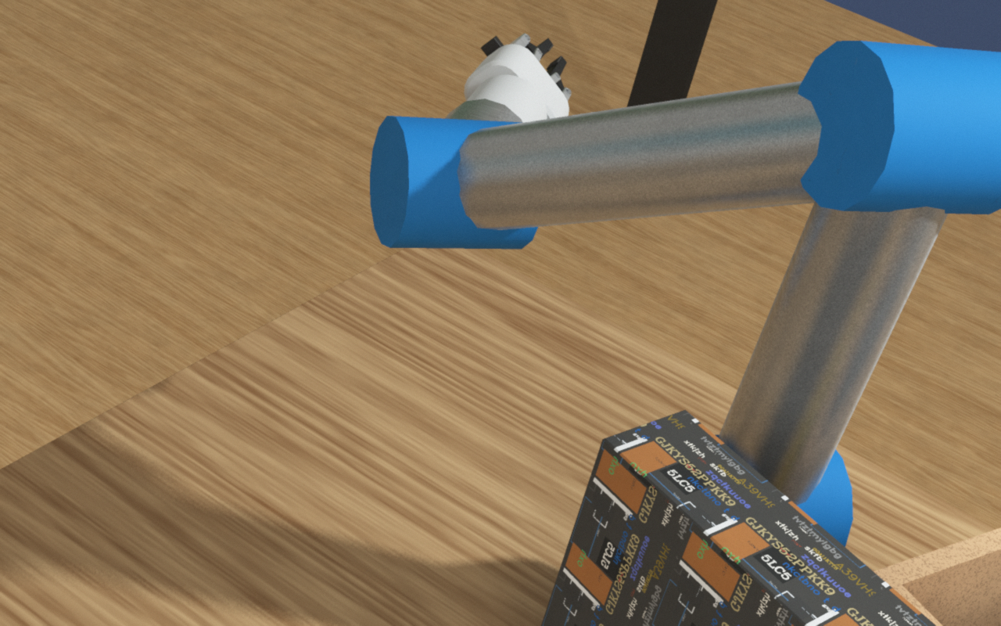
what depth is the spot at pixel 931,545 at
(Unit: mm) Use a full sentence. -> The spot at pixel 931,545 lies at roughly 1070 millimeters from the camera.
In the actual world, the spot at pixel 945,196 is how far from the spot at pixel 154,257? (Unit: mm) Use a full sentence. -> distance from the spot at pixel 945,196 to the spot at pixel 154,257 is roughly 2300 millimeters
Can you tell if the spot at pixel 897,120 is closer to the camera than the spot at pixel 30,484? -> yes
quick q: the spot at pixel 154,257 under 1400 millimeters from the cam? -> no
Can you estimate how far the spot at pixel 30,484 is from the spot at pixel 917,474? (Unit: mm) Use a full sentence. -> The 3D distance between the spot at pixel 917,474 and the spot at pixel 30,484 comes to 2148 millimeters.
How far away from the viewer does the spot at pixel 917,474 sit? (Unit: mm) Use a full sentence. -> Along the camera's viewing axis, the spot at pixel 917,474 is 2711 millimeters out.
